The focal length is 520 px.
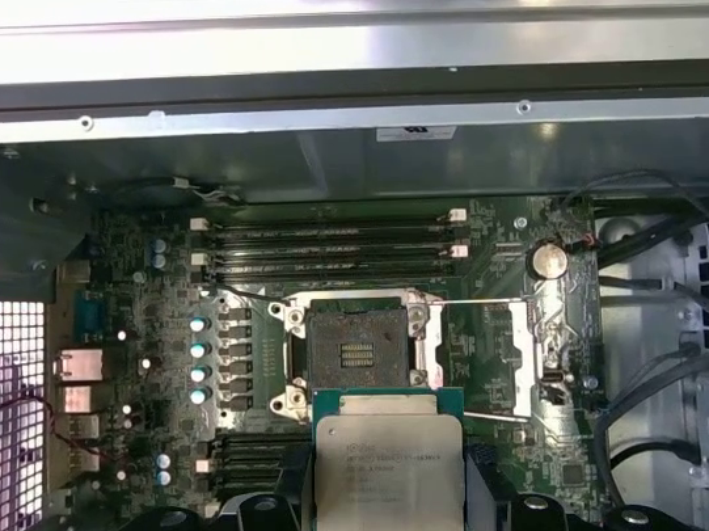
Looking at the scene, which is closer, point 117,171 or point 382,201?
point 117,171

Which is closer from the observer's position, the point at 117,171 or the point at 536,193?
the point at 117,171

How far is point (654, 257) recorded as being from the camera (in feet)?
1.05

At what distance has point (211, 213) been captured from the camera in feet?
1.02

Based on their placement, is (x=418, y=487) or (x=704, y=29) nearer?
(x=418, y=487)

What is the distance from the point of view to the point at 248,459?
0.978 feet

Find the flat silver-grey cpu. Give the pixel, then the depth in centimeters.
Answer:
(389, 483), 15.2 centimeters

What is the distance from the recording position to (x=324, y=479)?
153 millimetres

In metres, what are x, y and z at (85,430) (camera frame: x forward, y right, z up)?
(0.289, -0.150, -0.092)

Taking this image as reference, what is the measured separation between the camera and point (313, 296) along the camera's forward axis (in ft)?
1.00

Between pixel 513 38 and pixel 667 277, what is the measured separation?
0.18 metres

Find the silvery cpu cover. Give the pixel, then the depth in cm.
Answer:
(490, 358), 30.2 cm

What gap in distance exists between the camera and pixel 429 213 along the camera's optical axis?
30.7 centimetres

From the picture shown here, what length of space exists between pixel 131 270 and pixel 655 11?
36.6 centimetres

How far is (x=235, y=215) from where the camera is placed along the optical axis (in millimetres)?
311

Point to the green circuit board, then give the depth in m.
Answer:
[138,337], 0.307 m

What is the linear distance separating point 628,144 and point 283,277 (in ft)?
0.62

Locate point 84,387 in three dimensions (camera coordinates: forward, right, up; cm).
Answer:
(27.8, -14.5, -6.6)

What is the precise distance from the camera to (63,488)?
10.93 inches

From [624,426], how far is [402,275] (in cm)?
16.2
